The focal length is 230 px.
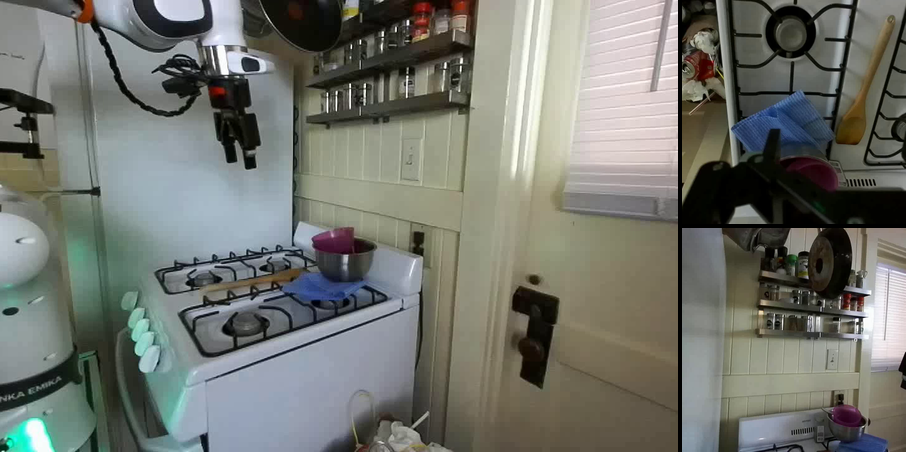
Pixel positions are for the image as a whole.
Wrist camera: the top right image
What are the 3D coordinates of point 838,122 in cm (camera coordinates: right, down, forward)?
(10.7, 2.6, 54.9)

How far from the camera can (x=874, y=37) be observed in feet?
1.497

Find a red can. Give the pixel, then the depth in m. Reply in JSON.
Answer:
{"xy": [701, 65], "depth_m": 0.676}

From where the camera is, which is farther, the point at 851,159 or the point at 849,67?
the point at 851,159

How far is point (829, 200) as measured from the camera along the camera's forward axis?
0.079 metres

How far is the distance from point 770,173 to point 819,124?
1.358 feet

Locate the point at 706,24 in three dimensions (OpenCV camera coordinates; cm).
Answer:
(-26.8, -26.8, 70.6)

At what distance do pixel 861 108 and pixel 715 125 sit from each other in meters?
0.846

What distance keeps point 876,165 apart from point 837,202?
2.021 feet

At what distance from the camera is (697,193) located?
0.091 meters

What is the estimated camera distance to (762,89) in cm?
50.5

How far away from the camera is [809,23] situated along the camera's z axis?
1.459 ft

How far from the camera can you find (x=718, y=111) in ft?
4.264

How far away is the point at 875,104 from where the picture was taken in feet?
1.773

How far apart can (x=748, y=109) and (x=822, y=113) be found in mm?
174

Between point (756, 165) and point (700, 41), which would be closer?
point (756, 165)

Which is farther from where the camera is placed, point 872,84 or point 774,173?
point 872,84

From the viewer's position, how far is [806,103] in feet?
1.565
